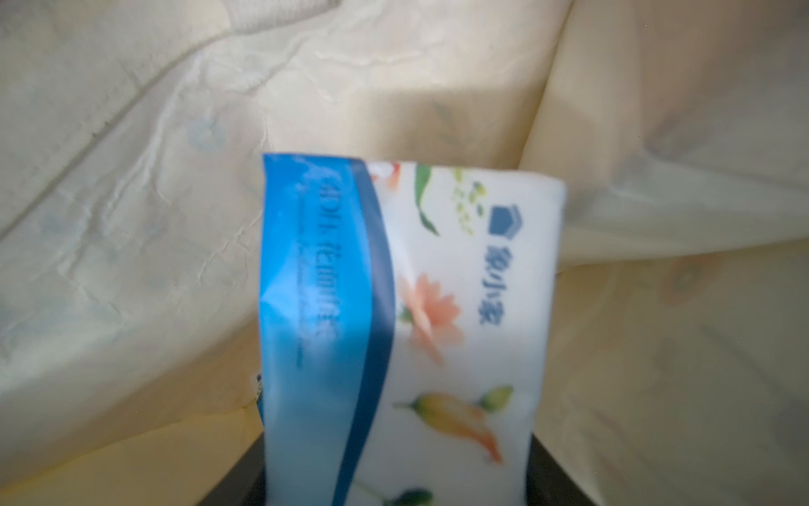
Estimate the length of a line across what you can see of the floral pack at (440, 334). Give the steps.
True size: about 5.8 cm
Opposite edges: (261, 329), (546, 338)
Size in pixels = sqrt((546 - 261)^2 + (338 - 329)^2) = 285 px
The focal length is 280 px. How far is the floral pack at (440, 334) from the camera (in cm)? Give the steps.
Distance = focal length * true size / size in pixels = 280 * 5.8 / 285 = 5.7 cm
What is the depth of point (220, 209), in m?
0.135
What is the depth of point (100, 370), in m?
0.143
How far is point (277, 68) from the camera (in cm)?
10.4
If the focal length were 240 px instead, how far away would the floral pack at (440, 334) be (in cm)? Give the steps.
Distance = focal length * true size / size in pixels = 240 * 5.8 / 285 = 4.9 cm
